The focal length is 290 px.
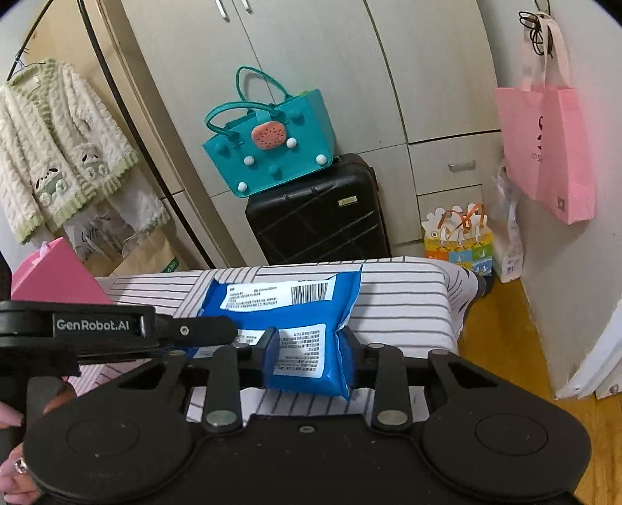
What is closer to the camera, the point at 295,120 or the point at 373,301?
the point at 373,301

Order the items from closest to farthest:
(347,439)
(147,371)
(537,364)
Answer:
(347,439), (147,371), (537,364)

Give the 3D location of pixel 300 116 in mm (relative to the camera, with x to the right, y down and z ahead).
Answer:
(-13, -363, 620)

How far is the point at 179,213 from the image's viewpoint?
781 millimetres

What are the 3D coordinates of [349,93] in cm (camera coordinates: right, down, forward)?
(12.4, -50.0, 71.0)

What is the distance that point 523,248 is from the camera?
0.765 meters

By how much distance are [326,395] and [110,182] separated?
3.588ft

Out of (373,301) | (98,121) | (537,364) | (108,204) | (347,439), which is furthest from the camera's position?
(108,204)

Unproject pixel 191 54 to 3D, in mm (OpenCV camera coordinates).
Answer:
(-343, -650, 646)

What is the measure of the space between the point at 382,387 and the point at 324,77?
0.841 m

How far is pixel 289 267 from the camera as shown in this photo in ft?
0.792

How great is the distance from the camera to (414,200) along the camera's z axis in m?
0.903

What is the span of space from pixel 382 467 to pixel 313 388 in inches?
3.97

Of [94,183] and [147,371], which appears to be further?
[94,183]

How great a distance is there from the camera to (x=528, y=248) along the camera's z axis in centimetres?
72.6

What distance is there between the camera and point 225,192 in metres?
0.951

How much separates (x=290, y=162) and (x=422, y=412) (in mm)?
681

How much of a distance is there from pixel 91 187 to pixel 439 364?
1.105 meters

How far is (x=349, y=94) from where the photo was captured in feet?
2.333

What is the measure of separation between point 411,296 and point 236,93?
0.823 meters

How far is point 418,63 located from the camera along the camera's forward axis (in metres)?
0.616

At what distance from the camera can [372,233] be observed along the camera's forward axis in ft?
2.466

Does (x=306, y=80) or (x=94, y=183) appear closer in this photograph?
(x=306, y=80)
